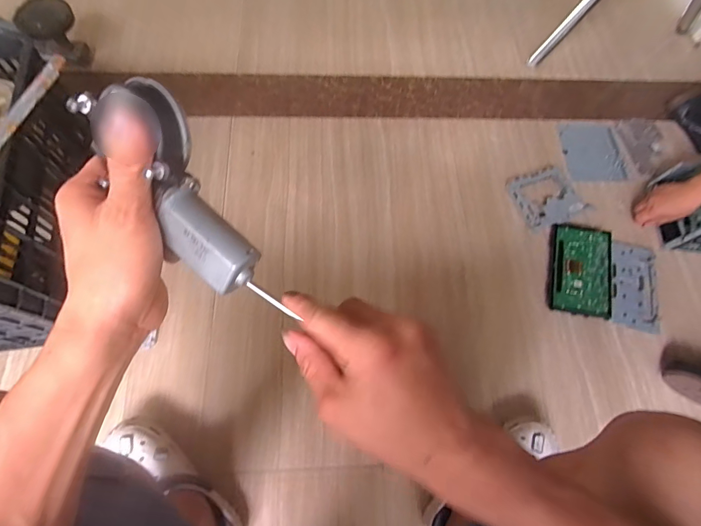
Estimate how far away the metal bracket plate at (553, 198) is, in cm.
88.2
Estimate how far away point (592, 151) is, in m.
0.932
